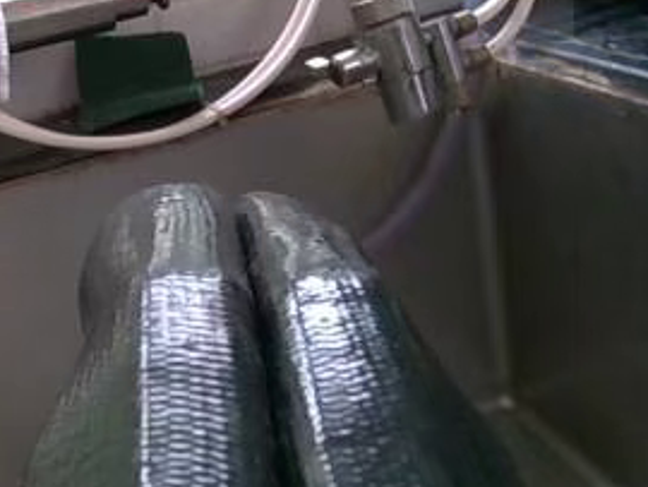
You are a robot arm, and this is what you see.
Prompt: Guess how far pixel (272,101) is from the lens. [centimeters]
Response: ~49.3 centimeters

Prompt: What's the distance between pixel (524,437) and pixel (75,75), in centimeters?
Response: ~32.5 centimeters

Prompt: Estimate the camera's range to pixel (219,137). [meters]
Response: ~0.492 meters

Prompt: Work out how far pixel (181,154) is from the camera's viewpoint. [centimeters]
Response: ~48.7 centimeters

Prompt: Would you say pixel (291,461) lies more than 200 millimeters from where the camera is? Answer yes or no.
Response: no

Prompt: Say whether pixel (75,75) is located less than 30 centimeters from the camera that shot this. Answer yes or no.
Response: no

